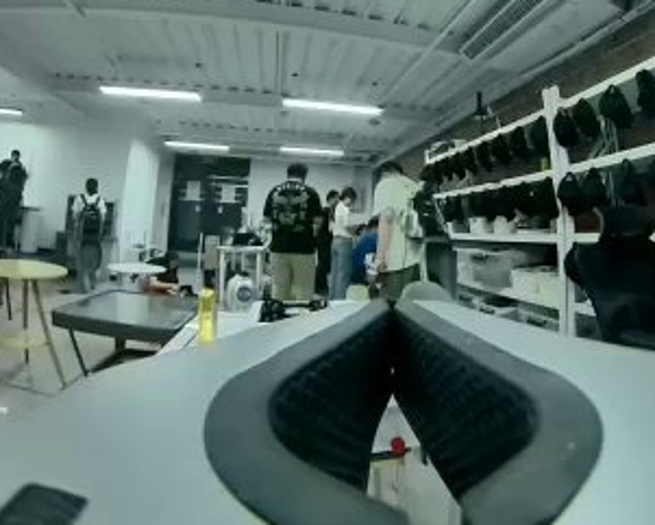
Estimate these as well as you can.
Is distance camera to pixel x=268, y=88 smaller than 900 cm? Yes.
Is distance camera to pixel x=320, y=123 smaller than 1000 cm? Yes.
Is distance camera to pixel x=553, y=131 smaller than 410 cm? Yes.
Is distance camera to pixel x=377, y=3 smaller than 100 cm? No.
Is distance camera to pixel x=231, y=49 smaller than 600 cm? Yes.
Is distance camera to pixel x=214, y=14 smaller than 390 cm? Yes.
